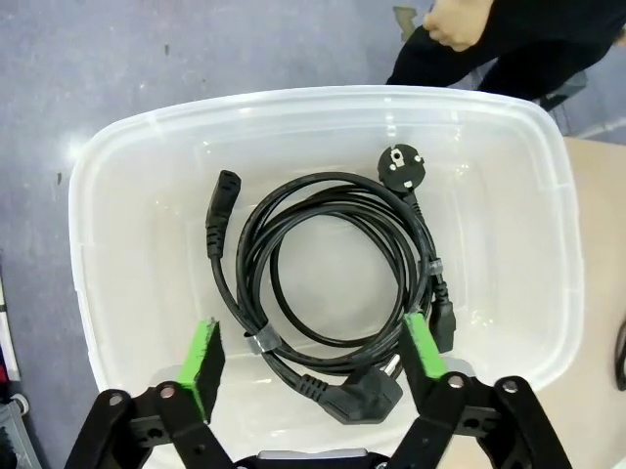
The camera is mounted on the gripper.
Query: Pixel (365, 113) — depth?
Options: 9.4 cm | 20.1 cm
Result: 20.1 cm
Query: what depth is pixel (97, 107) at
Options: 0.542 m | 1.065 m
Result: 1.065 m
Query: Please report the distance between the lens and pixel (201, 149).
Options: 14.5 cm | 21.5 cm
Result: 21.5 cm
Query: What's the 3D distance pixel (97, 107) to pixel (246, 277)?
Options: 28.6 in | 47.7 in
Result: 47.7 in
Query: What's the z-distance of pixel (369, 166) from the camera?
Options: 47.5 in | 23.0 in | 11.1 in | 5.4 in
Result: 11.1 in
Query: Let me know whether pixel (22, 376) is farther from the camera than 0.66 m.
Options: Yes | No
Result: Yes
